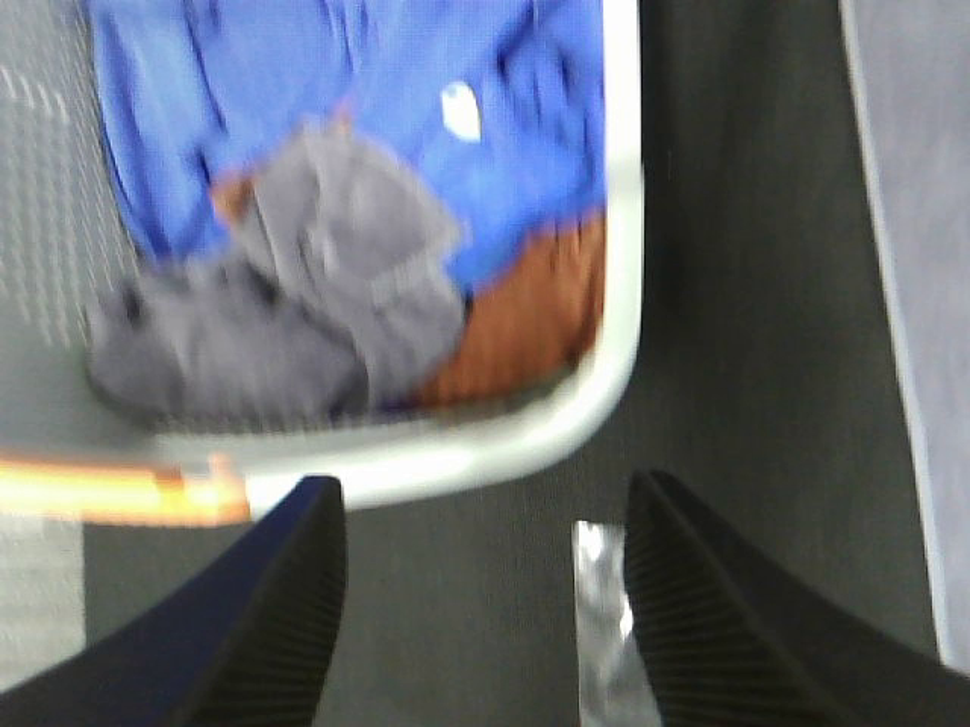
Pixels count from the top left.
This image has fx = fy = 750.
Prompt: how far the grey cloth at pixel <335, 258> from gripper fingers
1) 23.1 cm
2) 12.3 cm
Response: 1)

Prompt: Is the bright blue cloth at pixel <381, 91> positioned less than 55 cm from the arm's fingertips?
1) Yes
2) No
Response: 1)

